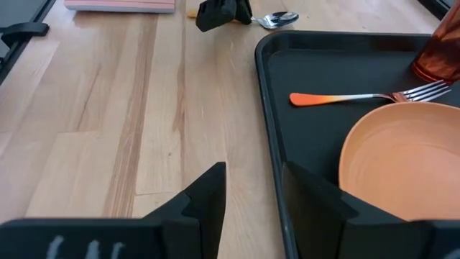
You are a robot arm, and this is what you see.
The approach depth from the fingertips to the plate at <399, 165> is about one hundred twenty-eight millimetres.
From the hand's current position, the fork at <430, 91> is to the right.
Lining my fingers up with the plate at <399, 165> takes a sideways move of one hundred seventy-two millimetres right.
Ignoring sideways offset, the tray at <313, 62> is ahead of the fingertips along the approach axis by two hundred sixty-eight millimetres.
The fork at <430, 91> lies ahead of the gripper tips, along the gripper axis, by two hundred thirty millimetres.
